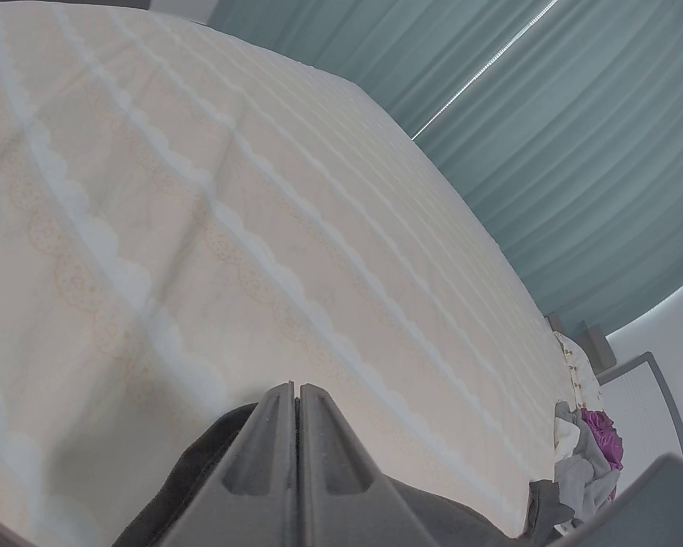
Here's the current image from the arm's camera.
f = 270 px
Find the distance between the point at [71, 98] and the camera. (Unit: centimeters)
approximately 10 centimeters
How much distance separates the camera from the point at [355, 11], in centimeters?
approximately 109 centimeters
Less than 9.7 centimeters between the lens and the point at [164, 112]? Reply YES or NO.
NO
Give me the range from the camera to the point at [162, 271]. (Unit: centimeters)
approximately 11 centimeters
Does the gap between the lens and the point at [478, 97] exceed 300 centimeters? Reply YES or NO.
NO
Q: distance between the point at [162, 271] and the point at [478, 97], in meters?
approximately 1.50 meters
